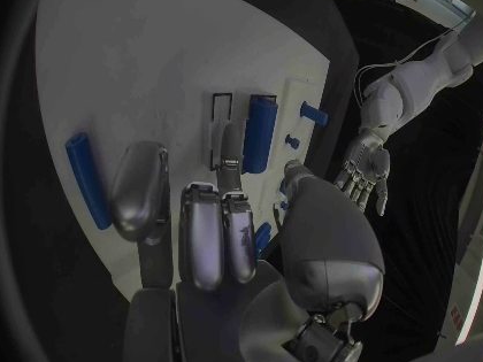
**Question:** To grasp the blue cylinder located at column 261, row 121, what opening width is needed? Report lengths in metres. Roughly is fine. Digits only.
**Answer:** 0.03

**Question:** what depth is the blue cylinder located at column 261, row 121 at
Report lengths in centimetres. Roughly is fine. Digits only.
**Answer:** 14

